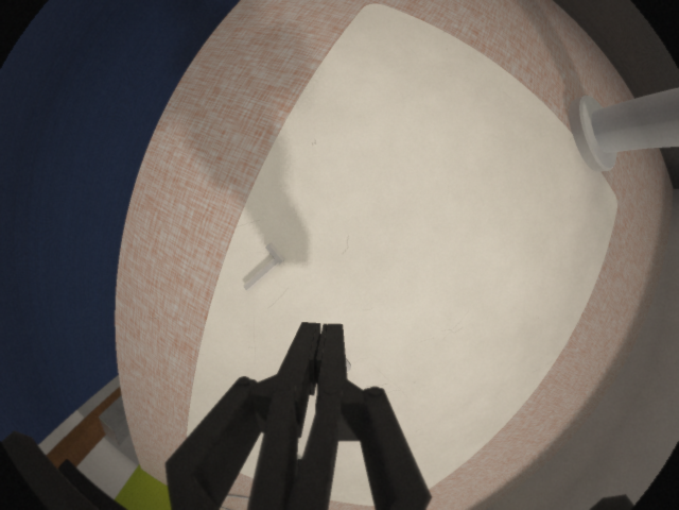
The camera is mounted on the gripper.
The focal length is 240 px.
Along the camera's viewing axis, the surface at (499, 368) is one hundred ninety-two millimetres out.
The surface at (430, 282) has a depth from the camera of one hundred seventy-seven millimetres.
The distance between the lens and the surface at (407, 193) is one hundred sixty-six millimetres.
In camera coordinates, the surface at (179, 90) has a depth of one hundred fifty-two millimetres.
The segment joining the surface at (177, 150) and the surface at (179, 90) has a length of sixty-three millimetres.
